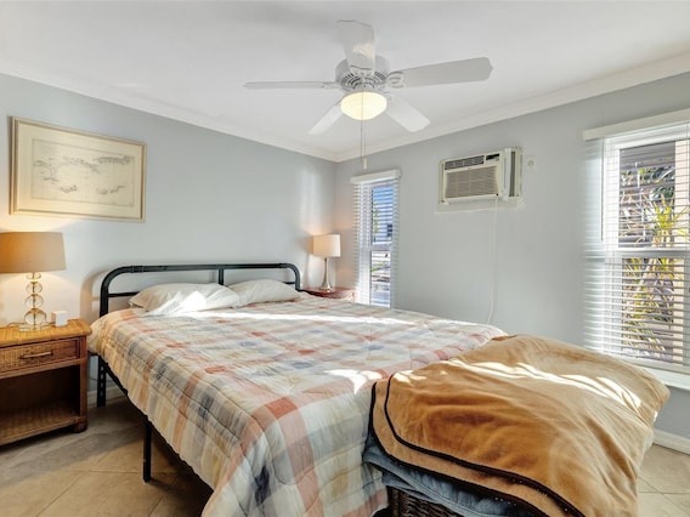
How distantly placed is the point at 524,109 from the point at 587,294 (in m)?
1.50

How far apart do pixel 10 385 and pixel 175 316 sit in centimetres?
114

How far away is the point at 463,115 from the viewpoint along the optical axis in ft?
10.3

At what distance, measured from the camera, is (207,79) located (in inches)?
96.9

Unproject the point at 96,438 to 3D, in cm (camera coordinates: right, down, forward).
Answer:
(-156, 113, 215)

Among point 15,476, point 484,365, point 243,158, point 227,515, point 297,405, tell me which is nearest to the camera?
point 227,515

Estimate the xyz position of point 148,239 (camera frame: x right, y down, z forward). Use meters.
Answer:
(-1.64, -0.16, 2.88)

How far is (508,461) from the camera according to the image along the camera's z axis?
94 cm

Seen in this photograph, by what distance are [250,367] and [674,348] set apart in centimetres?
259

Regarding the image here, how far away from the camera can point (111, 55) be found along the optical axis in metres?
2.15

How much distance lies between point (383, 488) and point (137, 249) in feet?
8.47

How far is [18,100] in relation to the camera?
2.27 m

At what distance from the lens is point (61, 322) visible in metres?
2.24

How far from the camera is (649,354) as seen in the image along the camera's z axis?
237 cm

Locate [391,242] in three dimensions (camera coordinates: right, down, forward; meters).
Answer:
(0.51, -0.18, 3.88)

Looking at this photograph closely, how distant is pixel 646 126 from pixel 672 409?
180cm

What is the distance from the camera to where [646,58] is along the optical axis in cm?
225

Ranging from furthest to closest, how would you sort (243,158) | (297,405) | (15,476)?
(243,158) > (15,476) > (297,405)

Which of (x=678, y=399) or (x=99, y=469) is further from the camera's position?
(x=678, y=399)

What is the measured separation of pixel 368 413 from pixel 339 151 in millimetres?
3543

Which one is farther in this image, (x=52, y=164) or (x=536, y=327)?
(x=536, y=327)

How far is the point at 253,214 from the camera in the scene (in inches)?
142

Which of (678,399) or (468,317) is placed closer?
(678,399)
